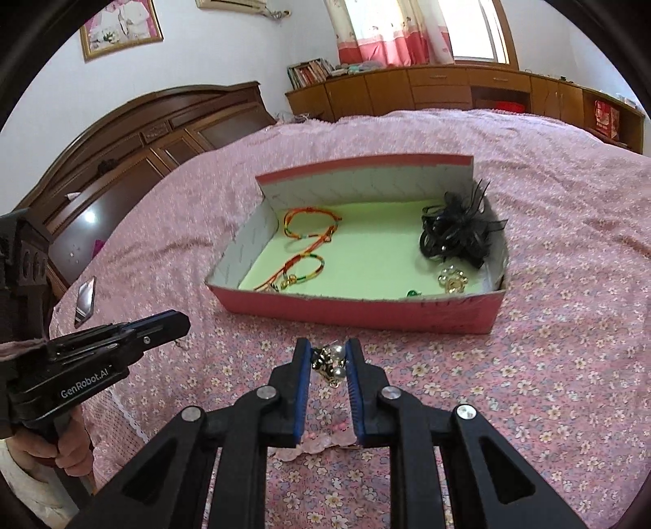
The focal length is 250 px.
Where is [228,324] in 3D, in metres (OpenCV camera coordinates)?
(-0.108, 0.045, 0.258)

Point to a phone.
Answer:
(86,301)

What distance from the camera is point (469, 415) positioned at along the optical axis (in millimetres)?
62

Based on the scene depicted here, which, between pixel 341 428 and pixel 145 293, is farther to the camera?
pixel 145 293

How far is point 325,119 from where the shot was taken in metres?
1.961

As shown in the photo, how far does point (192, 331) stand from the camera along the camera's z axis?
10.33 inches

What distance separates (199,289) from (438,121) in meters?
0.964

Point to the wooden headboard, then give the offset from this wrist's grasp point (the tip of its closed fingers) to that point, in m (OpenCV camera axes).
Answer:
(134, 155), offset (-0.875, -0.618, 0.649)

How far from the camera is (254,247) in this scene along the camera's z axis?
0.317 meters

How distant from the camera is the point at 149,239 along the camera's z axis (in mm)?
499

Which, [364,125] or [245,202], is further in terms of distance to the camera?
[364,125]

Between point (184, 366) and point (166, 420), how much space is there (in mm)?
66

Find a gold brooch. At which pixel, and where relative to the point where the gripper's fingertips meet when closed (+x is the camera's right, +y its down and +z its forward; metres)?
(452,279), offset (0.113, -0.039, 0.077)

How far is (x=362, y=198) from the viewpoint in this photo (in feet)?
0.966

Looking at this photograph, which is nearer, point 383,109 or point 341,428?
point 341,428

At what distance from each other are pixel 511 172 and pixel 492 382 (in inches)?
13.53

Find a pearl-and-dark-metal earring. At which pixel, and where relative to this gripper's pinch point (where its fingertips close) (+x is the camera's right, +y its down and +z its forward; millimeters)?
(330, 362), offset (1, 3, -11)

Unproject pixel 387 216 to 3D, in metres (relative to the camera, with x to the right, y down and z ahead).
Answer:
(0.072, -0.079, 0.284)

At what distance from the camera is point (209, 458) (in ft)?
0.189

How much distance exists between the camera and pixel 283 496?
118 mm

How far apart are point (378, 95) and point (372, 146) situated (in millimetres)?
1776
